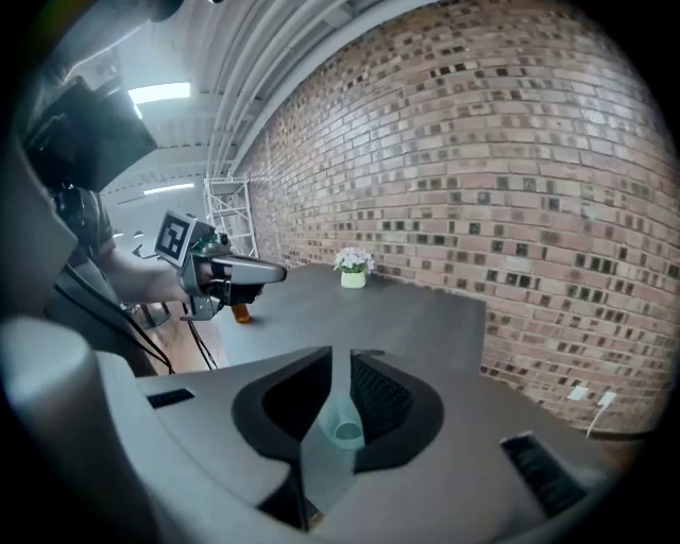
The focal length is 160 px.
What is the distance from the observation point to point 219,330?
500 mm

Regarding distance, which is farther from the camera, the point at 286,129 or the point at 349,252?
the point at 286,129

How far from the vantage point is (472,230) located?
1.700 ft

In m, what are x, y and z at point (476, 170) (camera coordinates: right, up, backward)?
(0.510, 0.366, -0.438)

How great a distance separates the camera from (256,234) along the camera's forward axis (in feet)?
7.56

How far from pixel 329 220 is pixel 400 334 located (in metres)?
0.85

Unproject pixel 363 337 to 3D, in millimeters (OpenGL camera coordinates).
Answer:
(69, -210, -458)

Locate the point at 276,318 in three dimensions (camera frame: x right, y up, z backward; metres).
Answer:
(-0.248, -0.195, -0.579)

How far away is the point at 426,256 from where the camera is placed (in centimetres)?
68.6

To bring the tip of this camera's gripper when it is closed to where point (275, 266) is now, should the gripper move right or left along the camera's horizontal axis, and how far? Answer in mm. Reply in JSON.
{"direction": "left", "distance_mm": 88}

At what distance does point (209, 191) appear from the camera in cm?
172.1

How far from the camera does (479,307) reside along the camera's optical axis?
505mm

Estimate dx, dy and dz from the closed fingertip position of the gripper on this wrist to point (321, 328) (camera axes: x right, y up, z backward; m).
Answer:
(-0.058, -0.150, -0.404)

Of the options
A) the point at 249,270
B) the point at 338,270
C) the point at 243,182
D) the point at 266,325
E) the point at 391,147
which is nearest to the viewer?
the point at 249,270

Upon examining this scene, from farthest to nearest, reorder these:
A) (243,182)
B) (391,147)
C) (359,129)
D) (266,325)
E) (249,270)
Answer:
(243,182) → (359,129) → (391,147) → (266,325) → (249,270)

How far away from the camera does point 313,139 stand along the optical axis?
3.151ft

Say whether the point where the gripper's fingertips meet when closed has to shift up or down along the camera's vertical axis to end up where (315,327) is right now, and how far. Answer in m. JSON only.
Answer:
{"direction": "down", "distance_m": 0.150}

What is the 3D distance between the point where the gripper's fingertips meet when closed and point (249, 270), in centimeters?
16.2

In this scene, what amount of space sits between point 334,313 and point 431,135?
33.00 inches

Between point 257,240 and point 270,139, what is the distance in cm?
145.4

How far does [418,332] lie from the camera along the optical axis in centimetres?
44.8

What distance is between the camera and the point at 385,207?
76.6cm

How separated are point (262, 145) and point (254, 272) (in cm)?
211.6

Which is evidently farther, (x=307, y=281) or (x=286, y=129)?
(x=286, y=129)

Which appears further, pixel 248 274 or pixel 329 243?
pixel 329 243

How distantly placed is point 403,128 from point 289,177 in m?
1.04

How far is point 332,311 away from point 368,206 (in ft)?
1.91
